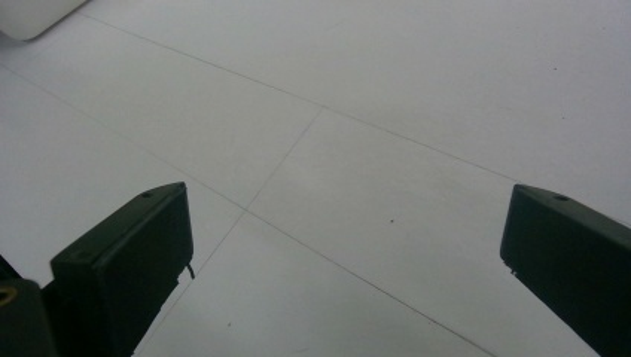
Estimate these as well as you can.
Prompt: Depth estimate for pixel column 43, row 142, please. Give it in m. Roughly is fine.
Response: 0.26 m or so.

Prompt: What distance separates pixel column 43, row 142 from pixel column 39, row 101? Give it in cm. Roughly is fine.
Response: Somewhere around 5 cm.

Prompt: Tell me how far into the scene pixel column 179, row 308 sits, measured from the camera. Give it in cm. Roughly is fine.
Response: About 18 cm.

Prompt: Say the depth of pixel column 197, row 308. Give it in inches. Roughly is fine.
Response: Pixel column 197, row 308 sits about 7 in away.

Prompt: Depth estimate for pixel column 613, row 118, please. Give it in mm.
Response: Somewhere near 194 mm.

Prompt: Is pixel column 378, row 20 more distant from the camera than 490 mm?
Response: no

